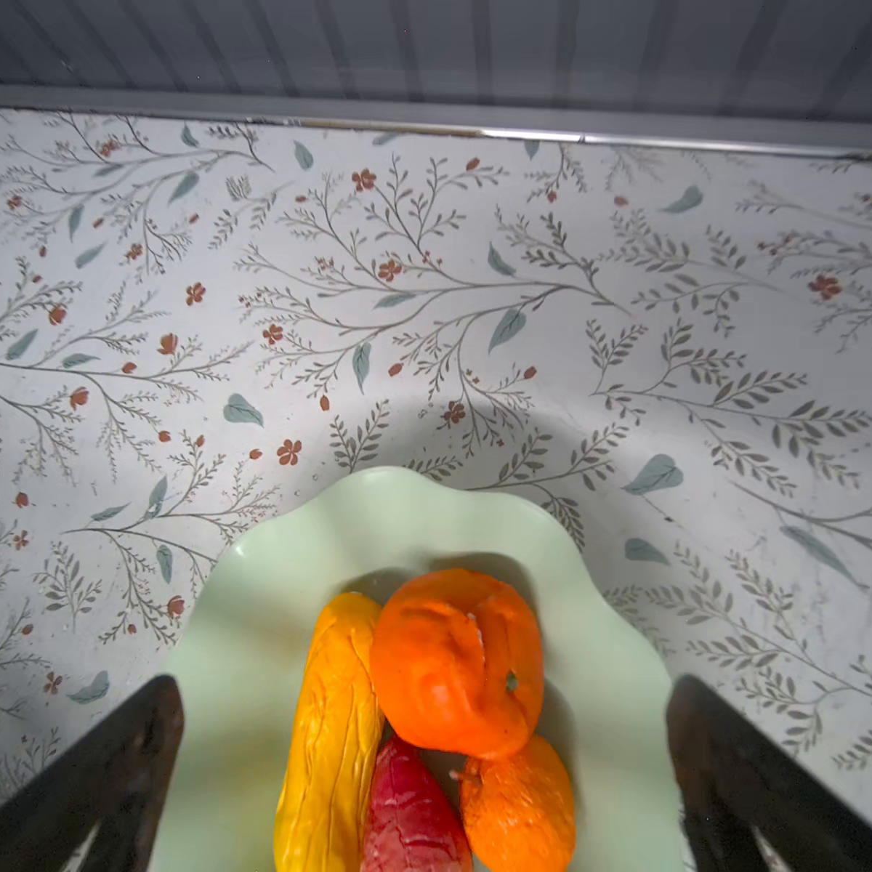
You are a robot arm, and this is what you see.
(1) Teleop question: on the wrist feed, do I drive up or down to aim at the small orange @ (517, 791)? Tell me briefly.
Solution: Down, in its own frame.
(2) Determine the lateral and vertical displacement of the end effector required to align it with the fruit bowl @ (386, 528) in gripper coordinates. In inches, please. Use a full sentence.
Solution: It's 0.7 inches left and 2.2 inches down in the gripper's frame.
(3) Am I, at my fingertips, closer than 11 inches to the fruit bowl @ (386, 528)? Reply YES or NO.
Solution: YES
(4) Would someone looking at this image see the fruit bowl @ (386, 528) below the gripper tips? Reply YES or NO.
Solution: NO.
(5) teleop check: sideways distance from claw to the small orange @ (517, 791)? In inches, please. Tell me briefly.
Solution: It's 1.5 inches right.
